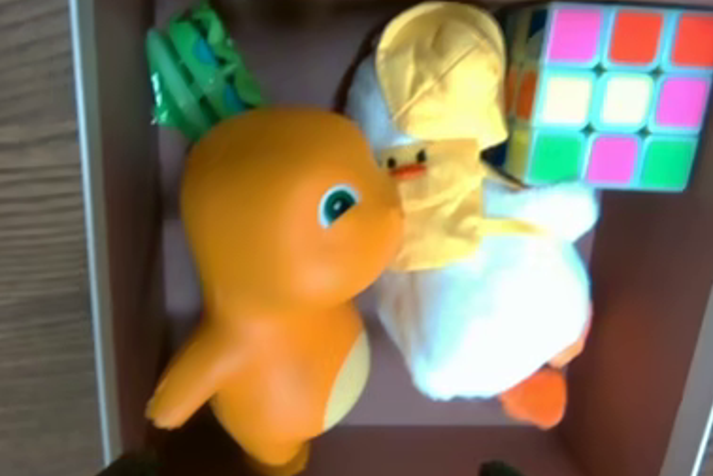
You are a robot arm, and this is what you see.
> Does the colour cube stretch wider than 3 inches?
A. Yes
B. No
B
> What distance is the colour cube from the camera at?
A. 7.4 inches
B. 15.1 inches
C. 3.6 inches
A
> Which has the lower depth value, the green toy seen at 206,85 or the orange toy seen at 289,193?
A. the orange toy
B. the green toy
A
